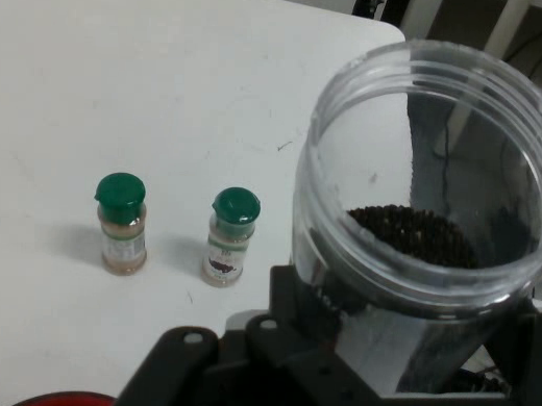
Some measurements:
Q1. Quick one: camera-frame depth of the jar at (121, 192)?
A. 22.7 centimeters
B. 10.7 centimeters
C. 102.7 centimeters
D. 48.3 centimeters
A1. D. 48.3 centimeters

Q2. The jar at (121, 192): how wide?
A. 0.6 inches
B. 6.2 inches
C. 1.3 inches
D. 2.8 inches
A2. C. 1.3 inches

